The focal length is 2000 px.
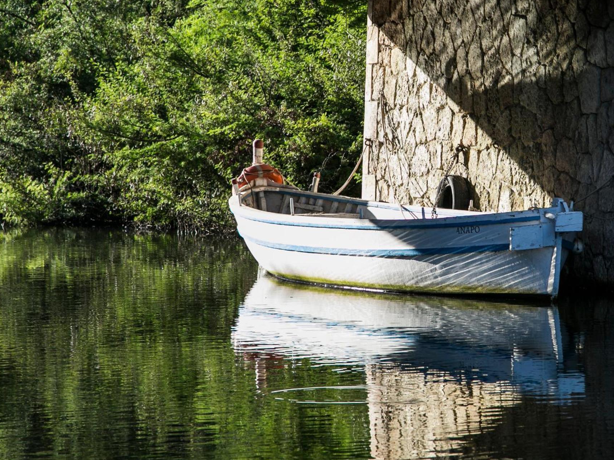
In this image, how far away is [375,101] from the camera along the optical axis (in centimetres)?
2651

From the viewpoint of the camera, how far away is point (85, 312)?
1992 cm

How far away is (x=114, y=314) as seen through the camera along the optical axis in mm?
19769

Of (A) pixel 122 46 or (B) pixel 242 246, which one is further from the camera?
(A) pixel 122 46

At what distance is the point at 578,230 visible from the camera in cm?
1980

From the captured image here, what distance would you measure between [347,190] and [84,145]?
8930 millimetres

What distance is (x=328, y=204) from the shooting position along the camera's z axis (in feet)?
91.5

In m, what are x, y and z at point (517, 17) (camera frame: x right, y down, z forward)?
(2.41, -2.44, 22.86)

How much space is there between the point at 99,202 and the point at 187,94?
209 inches

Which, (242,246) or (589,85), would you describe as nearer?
(589,85)

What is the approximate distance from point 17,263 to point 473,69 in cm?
859

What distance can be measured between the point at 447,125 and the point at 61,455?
14.9m

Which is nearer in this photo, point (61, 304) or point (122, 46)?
point (61, 304)

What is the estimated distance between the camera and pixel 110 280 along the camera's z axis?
2503 cm

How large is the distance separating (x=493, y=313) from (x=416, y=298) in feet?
7.41

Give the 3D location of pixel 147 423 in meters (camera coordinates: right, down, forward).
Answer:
(-0.92, 1.11, 11.45)

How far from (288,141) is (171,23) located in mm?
23008

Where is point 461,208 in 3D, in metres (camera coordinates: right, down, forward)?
(1.86, -0.26, 24.12)

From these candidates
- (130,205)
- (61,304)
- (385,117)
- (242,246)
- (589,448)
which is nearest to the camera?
(589,448)

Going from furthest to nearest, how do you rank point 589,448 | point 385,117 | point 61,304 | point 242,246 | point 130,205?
1. point 130,205
2. point 242,246
3. point 385,117
4. point 61,304
5. point 589,448

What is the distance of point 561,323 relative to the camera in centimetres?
1825

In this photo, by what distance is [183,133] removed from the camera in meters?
38.1

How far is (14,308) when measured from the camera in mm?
20512
